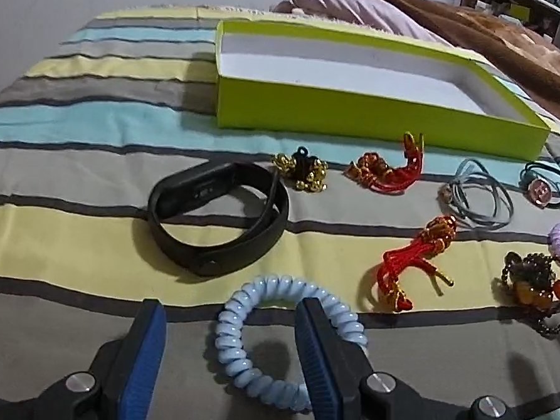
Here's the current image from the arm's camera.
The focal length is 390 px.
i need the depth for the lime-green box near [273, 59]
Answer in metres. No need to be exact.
It's roughly 0.34 m from the lens.

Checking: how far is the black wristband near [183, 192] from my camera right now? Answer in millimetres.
I'd say 178 mm.

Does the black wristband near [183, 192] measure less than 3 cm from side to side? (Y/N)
N.

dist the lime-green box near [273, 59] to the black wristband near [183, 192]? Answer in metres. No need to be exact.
The distance is about 0.22 m.

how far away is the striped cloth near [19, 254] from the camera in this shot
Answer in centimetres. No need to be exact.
I'd say 15 cm.

